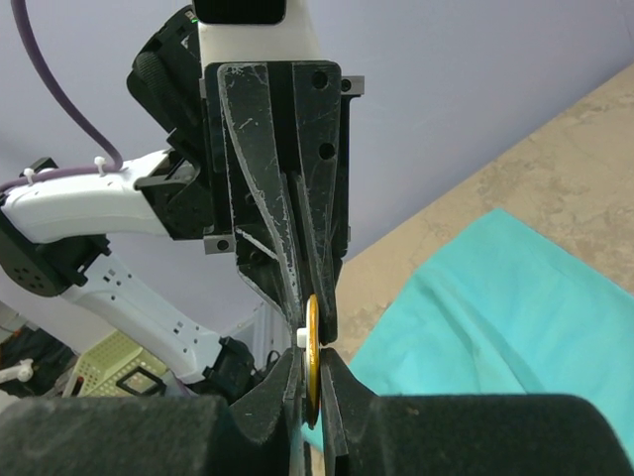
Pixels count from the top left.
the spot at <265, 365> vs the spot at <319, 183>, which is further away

spot at <265, 365>

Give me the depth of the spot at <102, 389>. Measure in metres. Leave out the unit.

0.974

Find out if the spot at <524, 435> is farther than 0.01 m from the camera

yes

